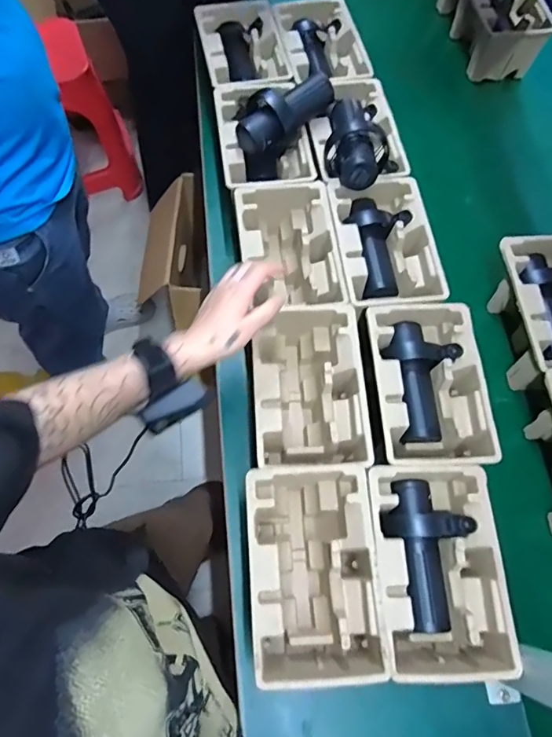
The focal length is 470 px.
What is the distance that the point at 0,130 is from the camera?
24.15 inches

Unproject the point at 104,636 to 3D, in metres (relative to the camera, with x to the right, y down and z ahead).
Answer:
(-0.089, 0.140, 0.244)

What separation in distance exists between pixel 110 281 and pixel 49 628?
1.75 m

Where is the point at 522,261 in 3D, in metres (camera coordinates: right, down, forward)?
(0.373, -0.162, 0.723)

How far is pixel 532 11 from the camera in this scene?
3.204ft

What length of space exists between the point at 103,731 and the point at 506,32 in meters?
1.22

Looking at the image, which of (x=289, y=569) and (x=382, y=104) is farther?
(x=382, y=104)

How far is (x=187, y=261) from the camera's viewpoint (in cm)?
140.8

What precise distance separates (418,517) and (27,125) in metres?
0.73

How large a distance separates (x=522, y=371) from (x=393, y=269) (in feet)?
0.82

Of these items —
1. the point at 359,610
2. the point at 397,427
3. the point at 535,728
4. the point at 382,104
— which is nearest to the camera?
the point at 359,610

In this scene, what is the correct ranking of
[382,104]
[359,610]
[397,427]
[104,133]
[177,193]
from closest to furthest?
[359,610]
[397,427]
[382,104]
[177,193]
[104,133]

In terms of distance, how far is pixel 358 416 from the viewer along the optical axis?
0.61m

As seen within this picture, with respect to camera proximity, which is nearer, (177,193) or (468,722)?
(468,722)

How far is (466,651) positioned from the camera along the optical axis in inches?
22.96

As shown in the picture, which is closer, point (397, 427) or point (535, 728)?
point (397, 427)

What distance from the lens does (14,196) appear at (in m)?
0.69

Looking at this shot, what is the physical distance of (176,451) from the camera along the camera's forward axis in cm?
142.2

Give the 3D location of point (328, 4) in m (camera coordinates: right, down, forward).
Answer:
(0.102, -0.709, 0.922)

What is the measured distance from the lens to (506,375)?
77.0cm

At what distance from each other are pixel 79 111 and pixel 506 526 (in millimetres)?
1648

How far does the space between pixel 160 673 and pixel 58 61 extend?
1.68 metres

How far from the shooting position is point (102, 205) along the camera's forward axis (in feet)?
5.71
